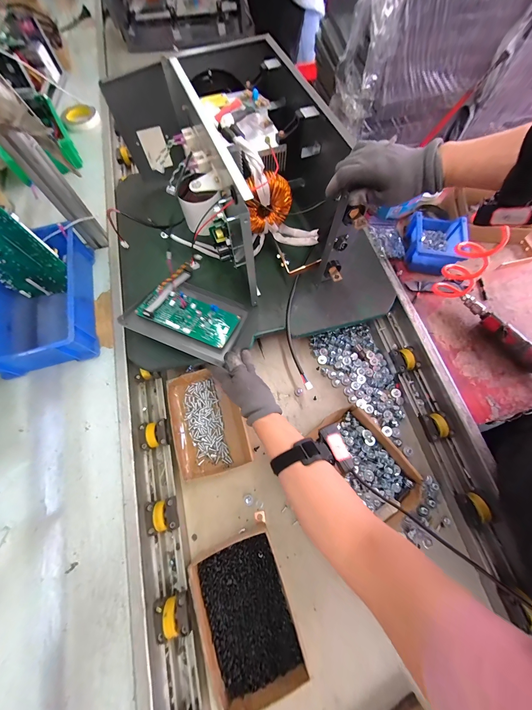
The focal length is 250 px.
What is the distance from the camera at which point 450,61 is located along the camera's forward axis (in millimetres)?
510

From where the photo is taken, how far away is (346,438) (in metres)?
0.539

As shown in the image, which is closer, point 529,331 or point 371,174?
point 371,174

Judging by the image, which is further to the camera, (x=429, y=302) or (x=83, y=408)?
(x=429, y=302)

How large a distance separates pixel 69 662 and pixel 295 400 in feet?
1.795

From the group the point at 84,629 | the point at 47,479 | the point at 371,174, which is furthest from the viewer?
the point at 47,479

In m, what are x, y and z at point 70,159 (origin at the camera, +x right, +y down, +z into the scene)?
(-0.548, -0.547, 0.713)

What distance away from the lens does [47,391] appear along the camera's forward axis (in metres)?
0.517

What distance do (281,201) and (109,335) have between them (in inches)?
17.93

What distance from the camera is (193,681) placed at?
0.404 meters

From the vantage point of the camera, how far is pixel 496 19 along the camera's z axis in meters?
0.476

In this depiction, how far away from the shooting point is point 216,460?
20.88 inches

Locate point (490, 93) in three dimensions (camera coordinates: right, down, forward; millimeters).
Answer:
(485, -563, 549)

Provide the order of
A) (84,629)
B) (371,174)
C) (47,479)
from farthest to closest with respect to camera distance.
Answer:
1. (47,479)
2. (84,629)
3. (371,174)

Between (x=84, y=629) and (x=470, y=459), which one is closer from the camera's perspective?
(x=84, y=629)

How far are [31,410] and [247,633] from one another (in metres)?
0.571

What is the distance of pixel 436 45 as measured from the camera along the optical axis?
0.481 m

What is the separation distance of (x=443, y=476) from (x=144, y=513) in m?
0.576

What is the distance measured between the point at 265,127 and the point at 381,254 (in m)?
0.362

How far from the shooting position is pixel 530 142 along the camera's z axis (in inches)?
10.58

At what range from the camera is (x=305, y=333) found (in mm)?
546

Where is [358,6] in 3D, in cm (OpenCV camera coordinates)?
(18.2, -68.8, 50.2)

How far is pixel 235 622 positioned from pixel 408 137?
1.133 metres
